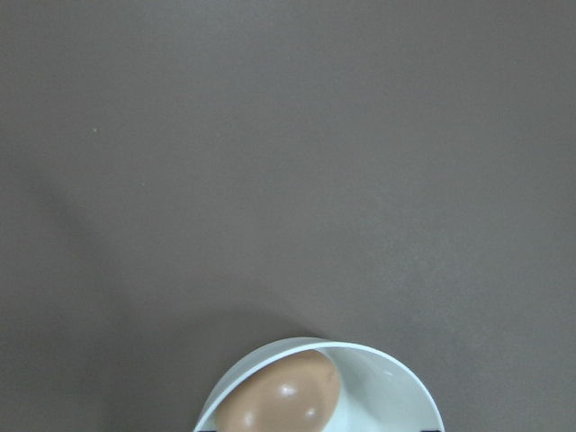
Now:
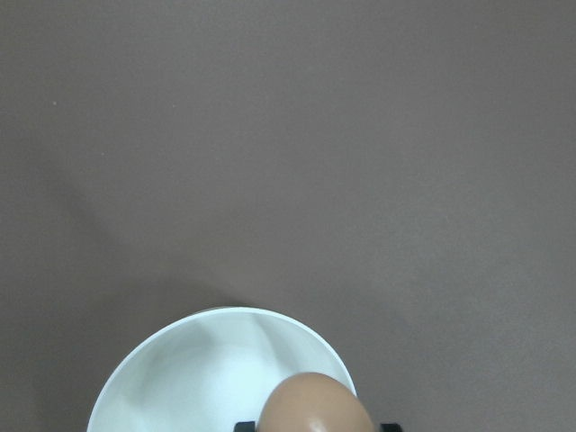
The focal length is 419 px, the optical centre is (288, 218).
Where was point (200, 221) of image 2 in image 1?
[242, 255]
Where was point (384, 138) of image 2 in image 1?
[428, 170]
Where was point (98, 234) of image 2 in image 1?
[135, 269]
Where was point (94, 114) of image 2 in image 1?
[136, 141]
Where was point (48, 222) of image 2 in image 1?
[82, 256]
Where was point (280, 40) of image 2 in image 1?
[327, 69]
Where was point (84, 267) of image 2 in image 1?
[119, 305]
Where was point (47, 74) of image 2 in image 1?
[87, 98]
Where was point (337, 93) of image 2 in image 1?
[382, 123]
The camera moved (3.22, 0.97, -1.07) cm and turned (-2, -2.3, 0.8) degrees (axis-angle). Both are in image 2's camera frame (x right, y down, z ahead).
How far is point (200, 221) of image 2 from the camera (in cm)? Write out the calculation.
Same point in image 1: (242, 255)
Lens distortion: small
With the camera's turn undone = (242, 255) rotated by (2, 2.3, -0.8) degrees = (259, 241)
Parallax in x = 259 - 200 = 59 px
Pixels from centre = 259 - 288 = -29 px
Depth = (focal length × move right - pixels from centre × move ahead) / parallax = (419 × 3.22 - (-29) × (-1.07)) / 59 = (1349.18 - 31.03) / 59 = 1318.15 / 59 = 22.3 cm
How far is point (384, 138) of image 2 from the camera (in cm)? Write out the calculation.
Same point in image 1: (428, 170)
Lens distortion: small
With the camera's turn undone = (428, 170) rotated by (2, 2.3, -0.8) degrees = (447, 152)
Parallax in x = 447 - 384 = 63 px
Pixels from centre = 447 - 288 = 159 px
Depth = (focal length × move right - pixels from centre × move ahead) / parallax = (419 × 3.22 - 159 × (-1.07)) / 63 = (1349.18 - (-170.13)) / 63 = 1519.31 / 63 = 24.1 cm
